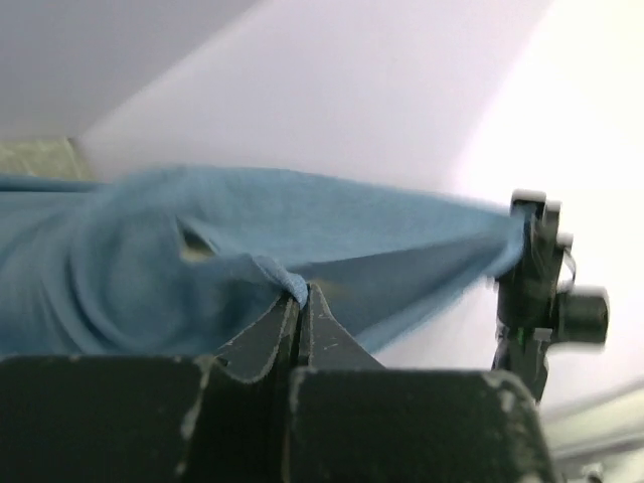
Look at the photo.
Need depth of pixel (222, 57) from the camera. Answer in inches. 28.3
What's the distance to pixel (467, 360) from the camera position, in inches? 34.3
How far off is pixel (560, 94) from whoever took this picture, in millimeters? 657
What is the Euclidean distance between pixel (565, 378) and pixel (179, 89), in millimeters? 1002
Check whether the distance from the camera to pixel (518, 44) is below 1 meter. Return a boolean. True
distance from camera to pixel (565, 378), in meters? 0.850
